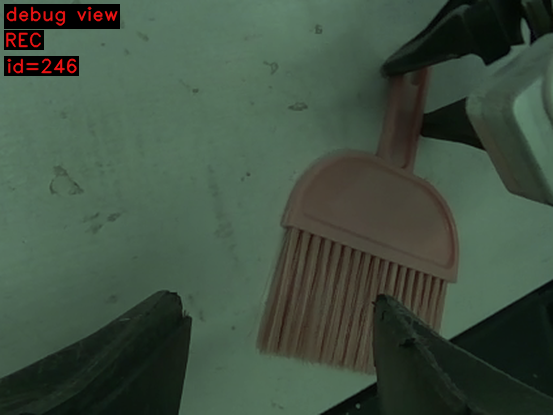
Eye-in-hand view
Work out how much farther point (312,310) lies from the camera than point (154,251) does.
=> 0.039m
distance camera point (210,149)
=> 0.269m
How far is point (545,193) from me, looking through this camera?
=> 0.169m
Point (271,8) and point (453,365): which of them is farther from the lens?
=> point (271,8)
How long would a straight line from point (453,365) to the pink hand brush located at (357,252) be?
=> 0.216m
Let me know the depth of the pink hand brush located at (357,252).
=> 0.305m
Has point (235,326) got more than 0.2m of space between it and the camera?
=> yep
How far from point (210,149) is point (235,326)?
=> 0.085m
